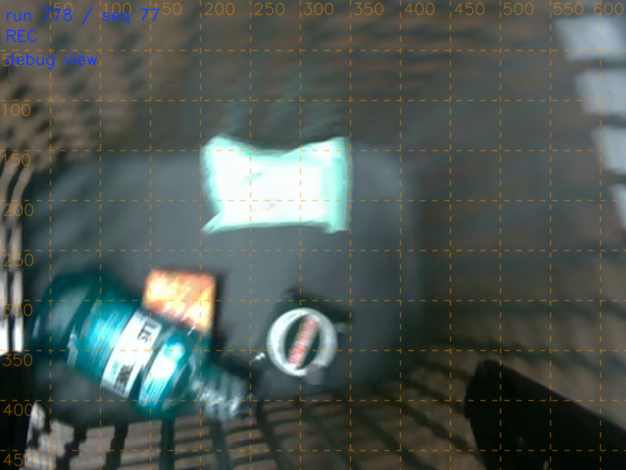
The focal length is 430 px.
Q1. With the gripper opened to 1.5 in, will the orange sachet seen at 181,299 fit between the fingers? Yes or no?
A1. No

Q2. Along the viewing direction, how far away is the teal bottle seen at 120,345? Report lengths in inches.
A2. 12.5

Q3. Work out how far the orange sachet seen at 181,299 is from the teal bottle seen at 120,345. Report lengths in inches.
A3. 2.3

